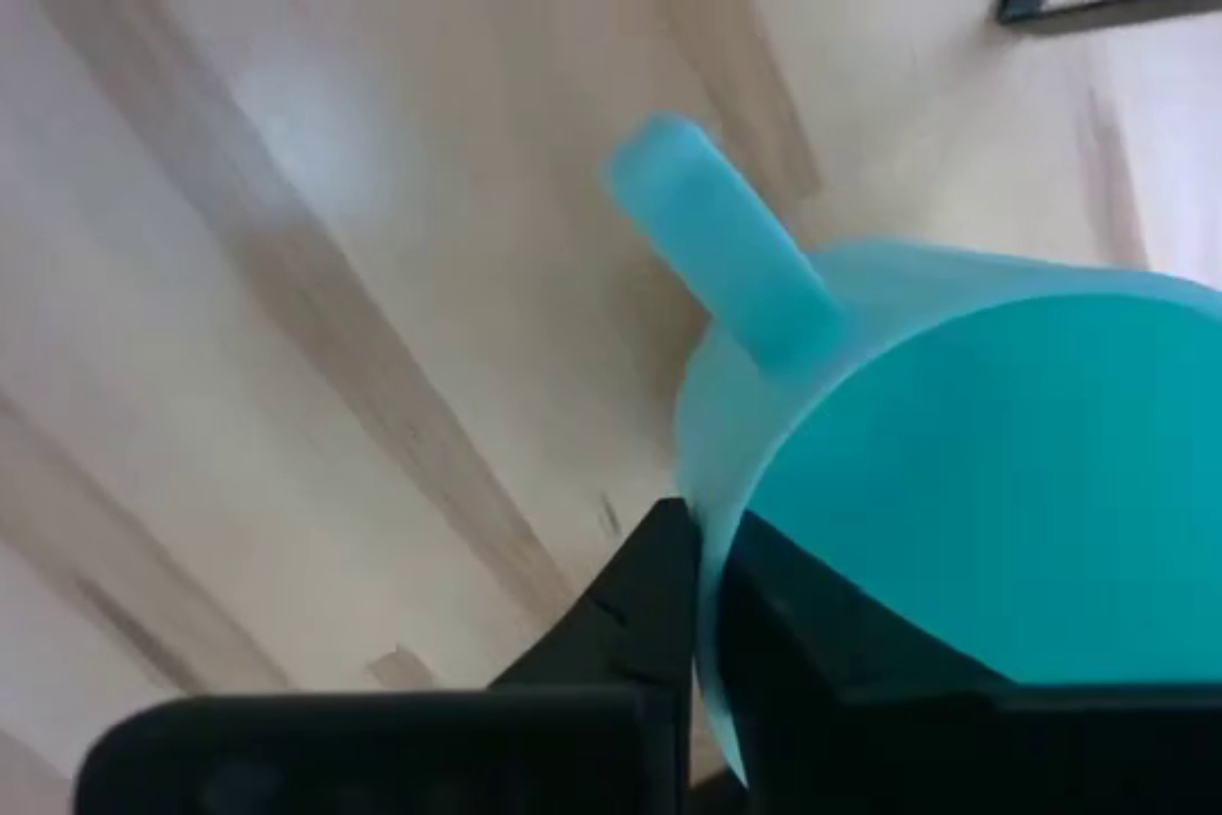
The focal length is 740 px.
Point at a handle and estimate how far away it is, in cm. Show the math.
Position in the image: (702, 216)
Edges: (683, 279), (766, 208)
Size in the image = √((766 − 683)² + (279 − 208)²) = 109 px
Real size ≈ 1.4 cm
Distance = focal length × real size / size in the image = 740 × 1.4 / 109 = 9.5 cm
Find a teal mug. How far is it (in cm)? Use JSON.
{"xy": [1048, 442], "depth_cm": 13.8}
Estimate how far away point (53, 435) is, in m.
0.156
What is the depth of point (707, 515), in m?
0.093
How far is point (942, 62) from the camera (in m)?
0.168
